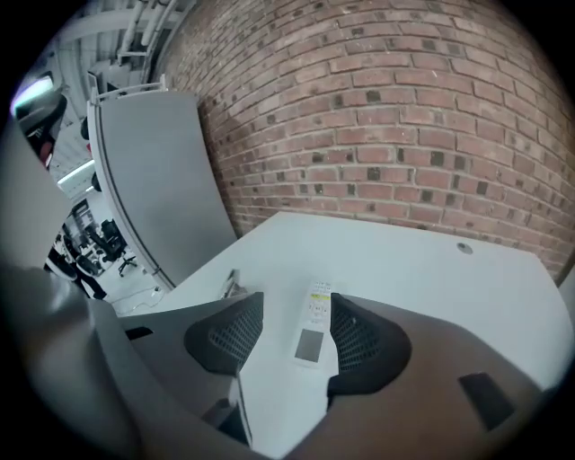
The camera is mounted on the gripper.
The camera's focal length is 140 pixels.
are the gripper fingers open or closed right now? open
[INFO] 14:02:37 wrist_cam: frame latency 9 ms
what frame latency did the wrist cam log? 9 ms
Distance of the point at <306, 308> from the lens? Roughly is fine. Roughly 23 cm from the viewpoint.
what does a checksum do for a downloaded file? It lets you check that the file wasn't corrupted or changed in transit.
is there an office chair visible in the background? Yes, there's a dark office chair off to the left.
Estimate the camera's range to the remote at <314, 330>. Roughly is fine. It's roughly 19 cm from the lens.
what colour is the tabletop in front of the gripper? white
